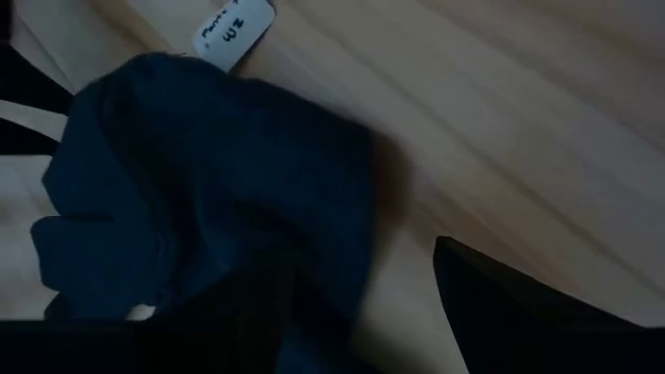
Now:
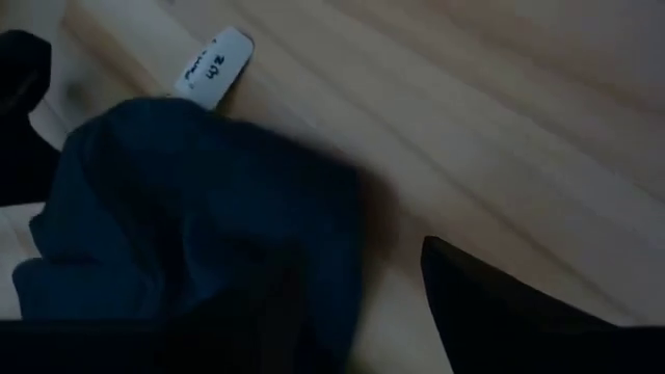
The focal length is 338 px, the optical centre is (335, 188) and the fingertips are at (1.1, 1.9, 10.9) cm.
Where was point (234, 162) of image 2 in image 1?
[250, 125]
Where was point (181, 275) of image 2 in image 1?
[195, 237]
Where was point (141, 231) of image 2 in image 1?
[156, 191]
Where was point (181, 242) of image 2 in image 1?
[196, 204]
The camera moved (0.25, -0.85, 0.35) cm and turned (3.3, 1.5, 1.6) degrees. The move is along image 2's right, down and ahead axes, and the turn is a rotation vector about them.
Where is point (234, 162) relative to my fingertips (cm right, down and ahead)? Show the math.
In image 1: (250, 125)
Lens distortion: small
With the camera's turn undone = (250, 125) rotated by (-3.3, -1.5, -1.6) degrees = (240, 147)
Parallax in y = 147 - 162 = -15 px
Pixels from centre = 147 - 188 = -41 px
Depth = (focal length · move down - pixels from centre · move ahead) / parallax = (338 · (-0.85) - (-41) · 0.35) / (-15) = (-287.3 - (-14.35)) / (-15) = -272.95 / (-15) = 18.2 cm
Right of the camera = (x - centre x) · depth / focal length = (234 - 335) · 18.2 / 338 = -5.4 cm
Down from the camera = (y - centre y) · depth / focal length = (162 - 188) · 18.2 / 338 = -1.4 cm
Offset = (right, down, depth) - fingertips = (-5.4, -1.4, 18.2) - (1.1, 1.9, 10.9) = (-6.5, -3.3, 7.3) cm
Would the fingertips close on that exact spot? no
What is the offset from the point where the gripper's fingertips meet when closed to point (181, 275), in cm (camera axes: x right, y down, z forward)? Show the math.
In image 1: (195, 237)
Lens distortion: small, but the shift is too small to rely on once the turn is undone
Depth by eye ≈ 19.0 cm
Right of the camera = (x - centre x) · depth / focal length = (181 - 335) · 19.0 / 338 = -8.7 cm
Down from the camera = (y - centre y) · depth / focal length = (275 - 188) · 19.0 / 338 = 4.9 cm
Offset = (right, down, depth) - fingertips = (-8.7, 4.9, 19.0) - (1.1, 1.9, 10.9) = (-9.8, 3.0, 8.1) cm
Would the fingertips close on that exact spot? no
